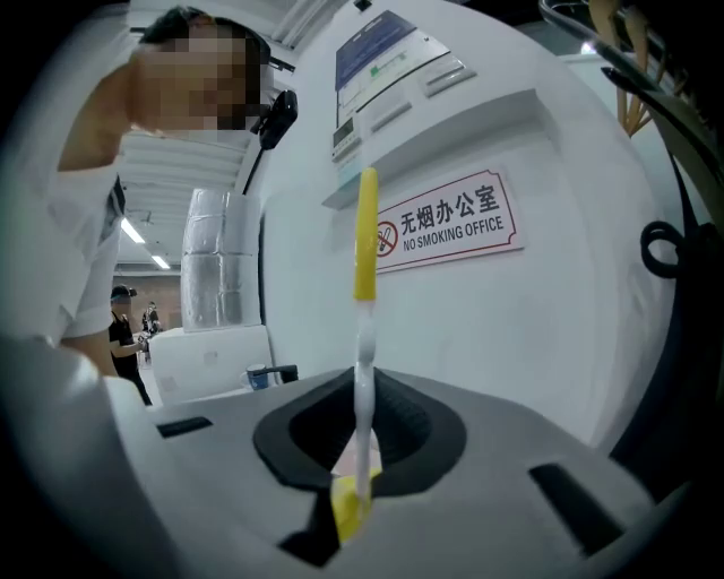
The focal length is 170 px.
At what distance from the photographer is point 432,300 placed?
237 mm

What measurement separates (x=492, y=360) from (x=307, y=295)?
452 mm

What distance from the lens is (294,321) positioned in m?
0.534

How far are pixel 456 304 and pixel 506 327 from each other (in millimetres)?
69

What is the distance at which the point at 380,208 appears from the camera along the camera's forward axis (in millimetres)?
302

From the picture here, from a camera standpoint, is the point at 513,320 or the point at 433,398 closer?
the point at 433,398

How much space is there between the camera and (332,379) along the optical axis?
8.9 cm

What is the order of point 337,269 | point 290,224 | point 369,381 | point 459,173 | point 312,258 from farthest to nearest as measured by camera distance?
point 290,224 → point 312,258 → point 337,269 → point 459,173 → point 369,381

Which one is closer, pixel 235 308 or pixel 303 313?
pixel 303 313

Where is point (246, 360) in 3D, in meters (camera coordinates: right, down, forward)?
(-0.496, 0.313, 0.600)

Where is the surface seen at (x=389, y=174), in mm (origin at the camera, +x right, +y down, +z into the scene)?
(47, -204, 278)

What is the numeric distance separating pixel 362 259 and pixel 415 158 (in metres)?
0.249

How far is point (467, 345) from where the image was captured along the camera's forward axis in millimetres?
197

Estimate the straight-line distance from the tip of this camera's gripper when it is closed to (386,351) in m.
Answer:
0.200

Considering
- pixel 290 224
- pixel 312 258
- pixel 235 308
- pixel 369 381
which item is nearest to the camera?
pixel 369 381

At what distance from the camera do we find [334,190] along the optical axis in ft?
1.071

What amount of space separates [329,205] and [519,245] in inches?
14.50

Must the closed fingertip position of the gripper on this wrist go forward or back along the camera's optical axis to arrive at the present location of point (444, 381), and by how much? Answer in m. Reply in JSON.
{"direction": "forward", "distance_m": 0.108}

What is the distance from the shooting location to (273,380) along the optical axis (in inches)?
24.44

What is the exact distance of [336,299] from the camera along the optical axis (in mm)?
389

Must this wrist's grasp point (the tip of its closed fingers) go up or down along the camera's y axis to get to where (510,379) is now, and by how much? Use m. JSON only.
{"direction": "down", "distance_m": 0.061}

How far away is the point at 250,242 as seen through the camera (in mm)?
746

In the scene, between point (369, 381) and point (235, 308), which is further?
point (235, 308)

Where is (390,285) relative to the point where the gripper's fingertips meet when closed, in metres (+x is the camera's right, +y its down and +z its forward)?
(0.053, -0.053, 0.182)

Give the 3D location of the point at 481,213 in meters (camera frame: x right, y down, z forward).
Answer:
(0.151, -0.094, 0.185)

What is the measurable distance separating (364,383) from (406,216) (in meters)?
0.253

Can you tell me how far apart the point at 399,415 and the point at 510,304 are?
0.187m
